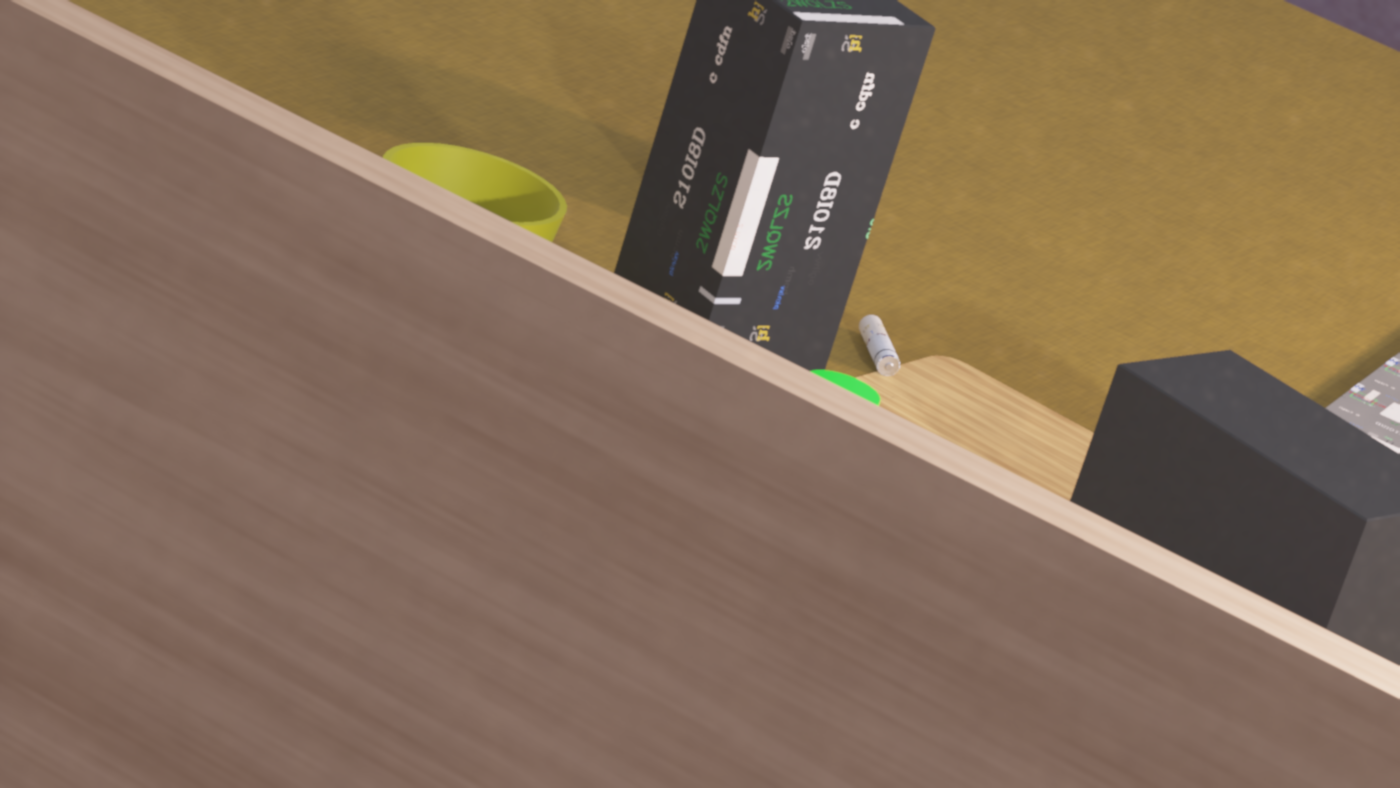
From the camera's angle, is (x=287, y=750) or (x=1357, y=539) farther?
(x=1357, y=539)

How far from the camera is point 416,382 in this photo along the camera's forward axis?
1.381m

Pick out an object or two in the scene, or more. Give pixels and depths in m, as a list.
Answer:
- box (774,164): 1.823 m

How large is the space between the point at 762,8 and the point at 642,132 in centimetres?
44.5

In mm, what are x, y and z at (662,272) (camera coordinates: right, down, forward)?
(-15, -49, 1868)

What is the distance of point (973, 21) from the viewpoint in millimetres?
2582

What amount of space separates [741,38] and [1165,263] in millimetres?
528

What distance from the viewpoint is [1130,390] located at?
73.71 inches

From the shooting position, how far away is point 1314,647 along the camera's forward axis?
4.128ft

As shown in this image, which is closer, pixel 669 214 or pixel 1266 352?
pixel 669 214

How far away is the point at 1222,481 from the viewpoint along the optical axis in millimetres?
1844

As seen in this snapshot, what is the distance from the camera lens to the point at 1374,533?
180.5cm

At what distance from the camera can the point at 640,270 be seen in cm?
187.9

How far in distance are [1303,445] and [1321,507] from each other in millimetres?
46

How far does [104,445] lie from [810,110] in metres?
0.459

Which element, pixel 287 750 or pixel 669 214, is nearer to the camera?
pixel 287 750

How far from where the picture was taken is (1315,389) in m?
2.196

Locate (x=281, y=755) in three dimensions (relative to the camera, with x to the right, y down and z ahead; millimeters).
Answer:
(-130, 113, 1436)
